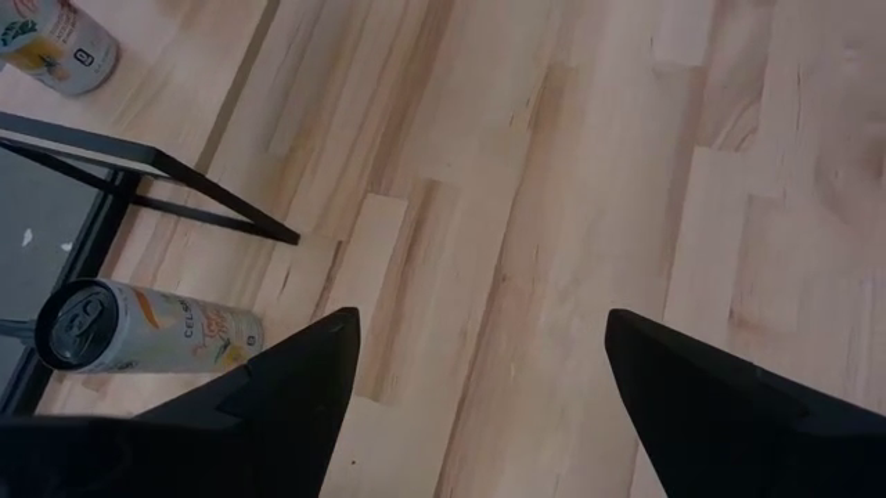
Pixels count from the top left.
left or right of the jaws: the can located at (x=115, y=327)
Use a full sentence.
For alignment with the can located at (x=115, y=327), the direction of travel is left.
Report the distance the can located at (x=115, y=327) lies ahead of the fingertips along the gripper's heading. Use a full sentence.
The gripper's remaining advance to be level with the can located at (x=115, y=327) is 130 mm.
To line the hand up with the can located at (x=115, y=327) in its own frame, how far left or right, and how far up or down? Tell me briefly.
Move the gripper 202 mm left and 73 mm down.
